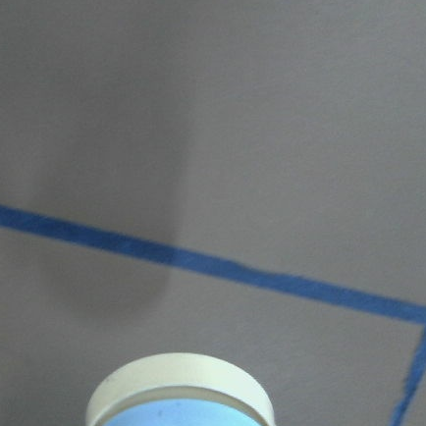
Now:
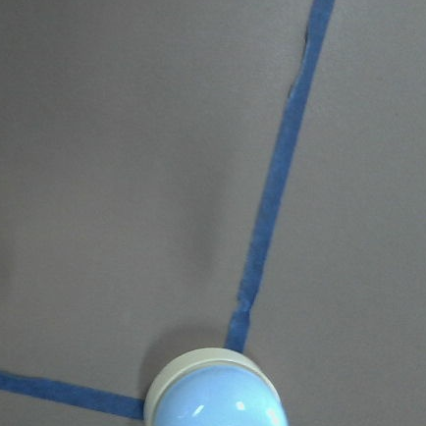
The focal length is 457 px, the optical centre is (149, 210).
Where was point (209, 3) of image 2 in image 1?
out of view
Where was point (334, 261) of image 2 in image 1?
out of view
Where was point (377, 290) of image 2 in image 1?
out of view
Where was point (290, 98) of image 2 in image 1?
out of view
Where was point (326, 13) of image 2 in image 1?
out of view
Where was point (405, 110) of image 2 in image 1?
out of view
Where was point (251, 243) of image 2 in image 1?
out of view
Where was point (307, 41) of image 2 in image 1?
out of view
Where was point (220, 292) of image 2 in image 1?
out of view
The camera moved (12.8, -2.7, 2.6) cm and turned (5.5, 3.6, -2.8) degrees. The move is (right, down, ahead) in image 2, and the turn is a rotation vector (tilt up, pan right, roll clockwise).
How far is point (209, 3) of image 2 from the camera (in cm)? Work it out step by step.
Match in image 1: out of view, so can't triangulate
Estimated depth ≈ 20.8 cm
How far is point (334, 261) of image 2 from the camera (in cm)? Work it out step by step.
Match in image 1: out of view, so can't triangulate
Estimated depth ≈ 22.4 cm
